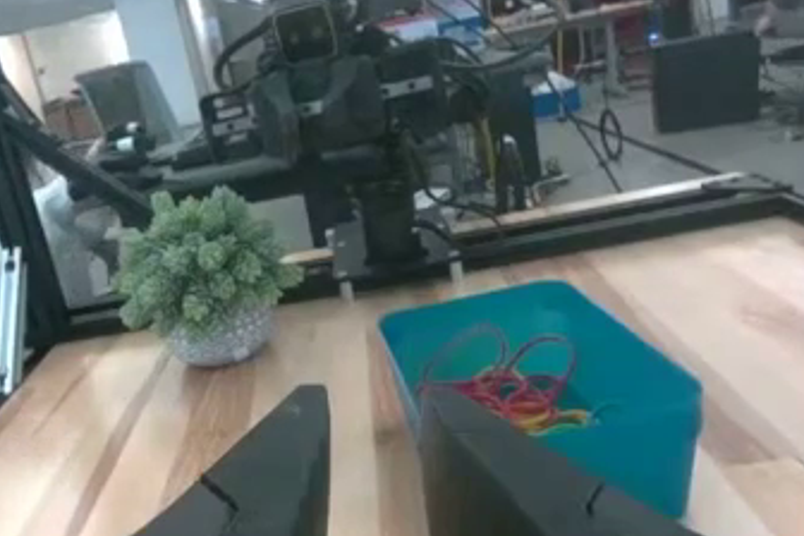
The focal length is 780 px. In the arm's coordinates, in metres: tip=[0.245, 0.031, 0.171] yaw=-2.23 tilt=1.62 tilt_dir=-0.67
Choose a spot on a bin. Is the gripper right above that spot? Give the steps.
Bin: at (539, 400)
Spot straight below the gripper: below the picture
Offset right in the picture ~ 0.107 m
Offset up in the picture ~ 0.337 m
Picture right, in the arm's axes = (cos(yaw), sin(yaw)) = (cos(-2.23), sin(-2.23)) = (-0.612, -0.790)
Picture up, in the arm's axes = (-sin(yaw), cos(yaw)) = (0.790, -0.612)
Move = offset right * picture right + offset up * picture up = 0.107 * (-0.612, -0.790) + 0.337 * (0.790, -0.612) = (0.201, -0.291) m
Target = tip + move = (0.245, 0.031) + (0.201, -0.291) = (0.446, -0.260) m
Length of the move = sqrt(0.201**2 + (-0.291)**2) = 0.354 m
Lined up (within 0.02 m)? 0.354 >= 0.02, so no
